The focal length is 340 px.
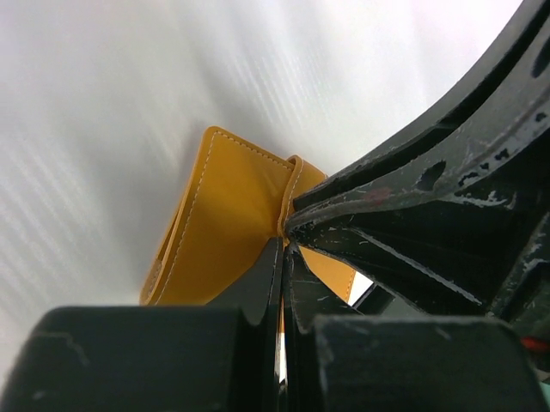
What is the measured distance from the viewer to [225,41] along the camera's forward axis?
14.4cm

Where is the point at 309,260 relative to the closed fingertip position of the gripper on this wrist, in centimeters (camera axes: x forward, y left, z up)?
(1.3, -1.4, -0.7)

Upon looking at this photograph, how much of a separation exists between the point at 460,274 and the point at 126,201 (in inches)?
4.64

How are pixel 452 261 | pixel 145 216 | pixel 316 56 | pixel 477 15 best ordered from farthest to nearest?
pixel 477 15 > pixel 316 56 > pixel 145 216 > pixel 452 261

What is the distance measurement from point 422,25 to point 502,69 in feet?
0.611

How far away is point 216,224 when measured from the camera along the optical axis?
0.137 metres

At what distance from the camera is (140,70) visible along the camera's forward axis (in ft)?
0.411

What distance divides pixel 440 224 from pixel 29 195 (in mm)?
129

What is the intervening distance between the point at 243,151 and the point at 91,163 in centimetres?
5.7

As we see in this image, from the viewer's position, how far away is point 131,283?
130 mm

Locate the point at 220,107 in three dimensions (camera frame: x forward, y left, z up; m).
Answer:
(0.145, 0.026, 0.043)

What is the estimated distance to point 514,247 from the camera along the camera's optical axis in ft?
0.262

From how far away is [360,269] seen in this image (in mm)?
133

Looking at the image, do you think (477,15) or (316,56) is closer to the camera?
(316,56)

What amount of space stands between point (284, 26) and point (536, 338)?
15.7 centimetres

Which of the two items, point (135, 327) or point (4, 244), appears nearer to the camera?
point (135, 327)

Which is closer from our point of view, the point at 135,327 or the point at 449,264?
the point at 135,327

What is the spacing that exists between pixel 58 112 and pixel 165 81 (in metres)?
0.039

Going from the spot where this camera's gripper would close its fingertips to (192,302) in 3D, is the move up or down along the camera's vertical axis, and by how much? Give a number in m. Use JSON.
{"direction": "down", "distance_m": 0.019}

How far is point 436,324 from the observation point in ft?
0.108

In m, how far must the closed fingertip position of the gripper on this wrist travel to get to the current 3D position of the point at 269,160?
0.040

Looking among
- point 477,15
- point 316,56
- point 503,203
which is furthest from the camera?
point 477,15

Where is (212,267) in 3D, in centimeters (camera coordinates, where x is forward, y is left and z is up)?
(13.7, 2.7, -2.5)

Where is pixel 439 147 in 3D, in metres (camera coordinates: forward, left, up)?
(0.080, -0.038, 0.014)

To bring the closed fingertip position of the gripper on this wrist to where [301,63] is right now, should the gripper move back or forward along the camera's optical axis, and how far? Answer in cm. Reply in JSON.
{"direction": "forward", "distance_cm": 2.0}

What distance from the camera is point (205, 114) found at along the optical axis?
142 mm

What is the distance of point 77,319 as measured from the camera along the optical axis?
0.034 meters
